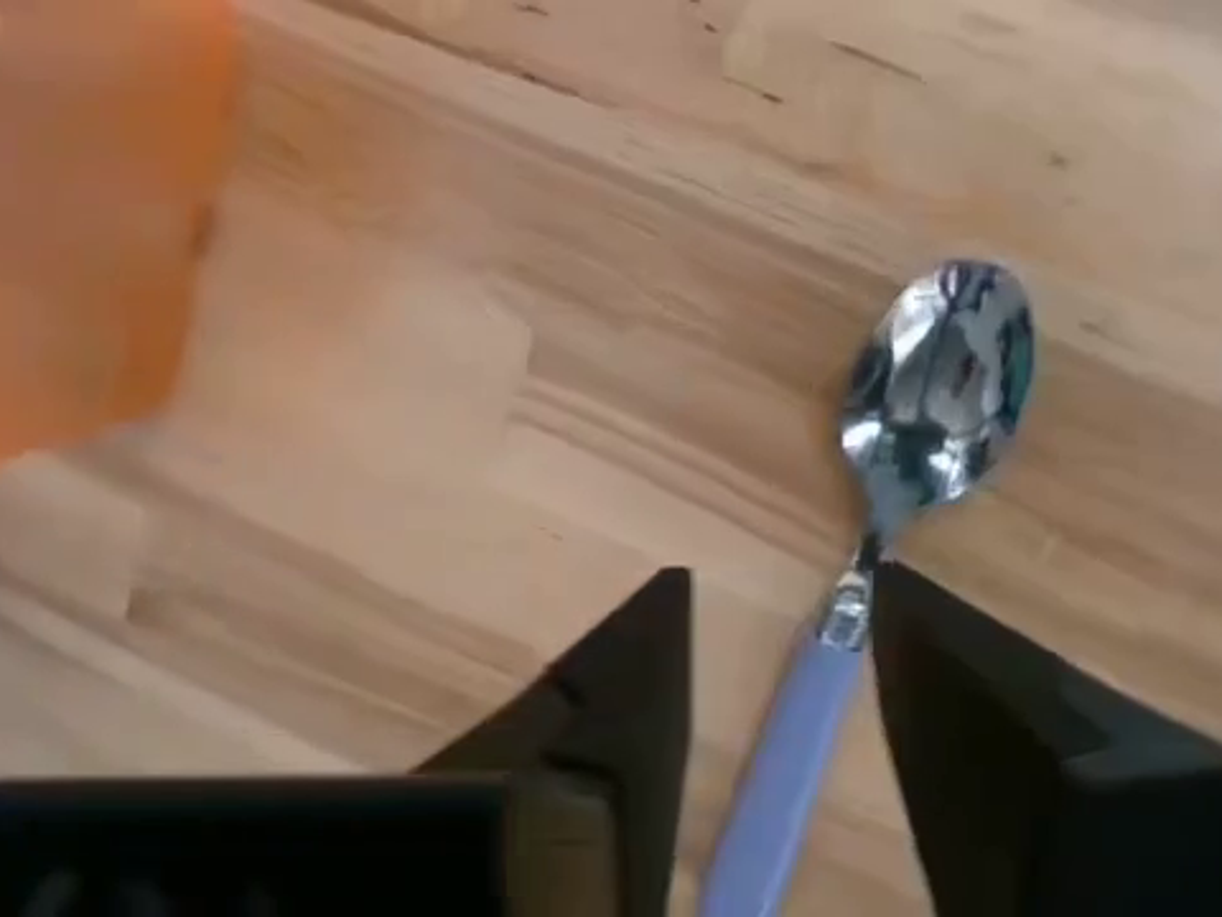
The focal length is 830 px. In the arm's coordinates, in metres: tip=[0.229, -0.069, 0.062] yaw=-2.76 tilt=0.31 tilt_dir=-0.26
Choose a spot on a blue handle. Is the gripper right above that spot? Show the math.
Blue handle: at (787, 765)
Going straight down, the gripper lands at: (838, 489)
Error right in the image ≈ -0.008 m
Error up in the image ≈ -0.061 m
Image right, in the arm's axes = (cos(yaw), sin(yaw)) = (cos(-2.76), sin(-2.76)) = (-0.928, -0.372)
Image up, in the arm's axes = (-sin(yaw), cos(yaw)) = (0.372, -0.928)
Move = error right × image right + error up × image up = -0.008 × (-0.928, -0.372) + (-0.061) × (0.372, -0.928) = (-0.015, 0.060) m
New position = tip + move = (0.229, -0.069) + (-0.015, 0.060) = (0.214, -0.009) m
Length of the move = √((-0.015)² + 0.060²) = 0.062 m
Lined up (within 0.02 m)? 0.062 ≥ 0.02, so no
